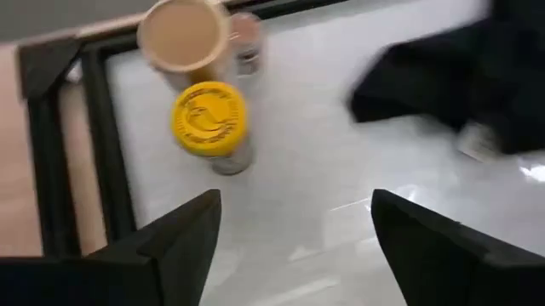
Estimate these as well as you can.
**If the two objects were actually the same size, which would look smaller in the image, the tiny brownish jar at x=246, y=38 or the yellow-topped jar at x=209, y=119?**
the tiny brownish jar

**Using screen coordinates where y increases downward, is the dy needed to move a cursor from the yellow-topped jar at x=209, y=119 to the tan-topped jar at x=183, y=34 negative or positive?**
negative

